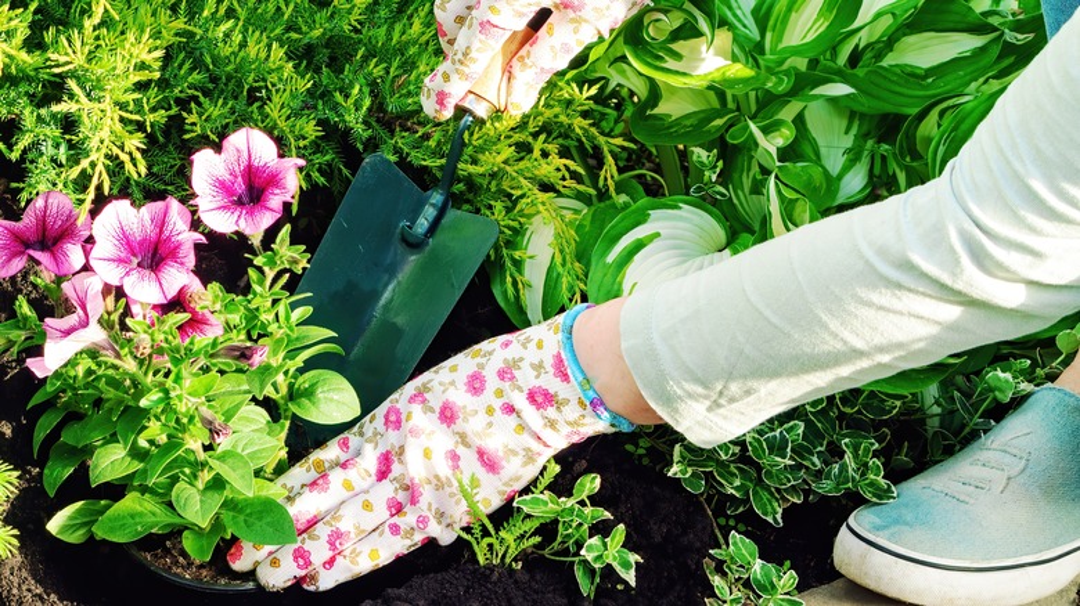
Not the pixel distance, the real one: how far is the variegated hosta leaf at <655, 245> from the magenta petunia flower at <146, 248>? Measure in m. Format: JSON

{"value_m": 0.347}

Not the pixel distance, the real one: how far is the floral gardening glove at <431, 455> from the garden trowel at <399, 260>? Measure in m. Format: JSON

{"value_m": 0.181}

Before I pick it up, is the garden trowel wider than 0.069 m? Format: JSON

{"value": true}

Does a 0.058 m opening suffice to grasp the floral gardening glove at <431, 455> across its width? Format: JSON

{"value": false}

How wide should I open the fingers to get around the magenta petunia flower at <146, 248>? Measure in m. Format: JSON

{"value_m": 0.053}

